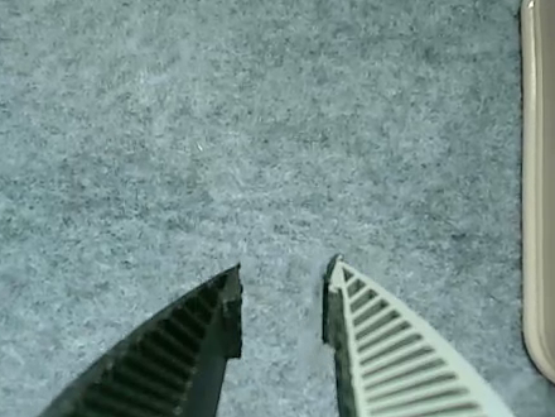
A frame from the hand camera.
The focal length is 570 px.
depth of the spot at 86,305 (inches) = 7
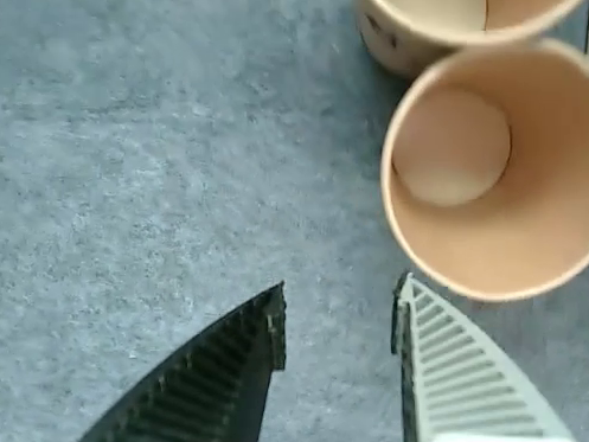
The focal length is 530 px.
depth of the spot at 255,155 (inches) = 10
